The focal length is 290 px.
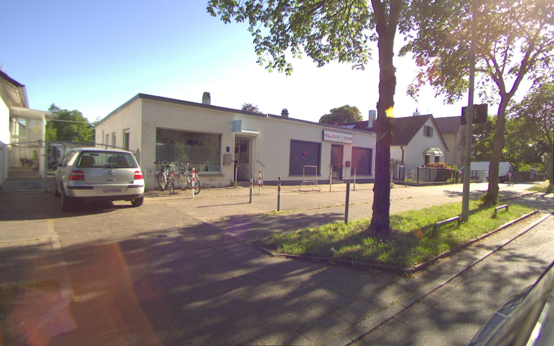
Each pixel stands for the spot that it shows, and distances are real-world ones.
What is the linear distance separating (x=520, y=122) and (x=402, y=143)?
32.7 ft

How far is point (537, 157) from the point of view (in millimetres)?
40380

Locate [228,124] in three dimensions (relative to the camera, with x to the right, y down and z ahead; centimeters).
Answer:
(-204, -194, 1295)

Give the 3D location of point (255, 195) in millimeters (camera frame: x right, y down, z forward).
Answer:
(-657, 906, 10417)

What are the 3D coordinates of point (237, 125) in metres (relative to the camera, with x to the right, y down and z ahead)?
(-1.59, -1.89, 12.69)

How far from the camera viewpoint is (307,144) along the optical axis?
1640 cm

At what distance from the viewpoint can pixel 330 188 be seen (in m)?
13.5

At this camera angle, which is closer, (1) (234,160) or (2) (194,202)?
(2) (194,202)

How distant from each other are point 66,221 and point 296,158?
11.6 meters

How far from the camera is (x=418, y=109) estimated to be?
29.0m

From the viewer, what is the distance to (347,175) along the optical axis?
61.8 feet

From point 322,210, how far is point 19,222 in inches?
267

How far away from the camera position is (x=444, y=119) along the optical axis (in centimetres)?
4972

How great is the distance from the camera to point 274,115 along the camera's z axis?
47.6ft

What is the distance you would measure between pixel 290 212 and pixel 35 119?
44.6ft

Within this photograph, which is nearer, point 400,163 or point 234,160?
point 234,160

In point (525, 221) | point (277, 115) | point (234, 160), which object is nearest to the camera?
point (525, 221)

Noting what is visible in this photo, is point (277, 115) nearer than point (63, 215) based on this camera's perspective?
No

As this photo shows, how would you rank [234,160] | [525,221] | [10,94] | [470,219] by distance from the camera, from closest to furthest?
[470,219], [525,221], [10,94], [234,160]

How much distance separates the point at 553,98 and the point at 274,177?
22.3 metres

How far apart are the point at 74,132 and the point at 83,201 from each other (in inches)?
3255

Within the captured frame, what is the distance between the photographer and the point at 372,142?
2061 centimetres

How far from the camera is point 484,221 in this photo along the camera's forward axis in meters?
7.35
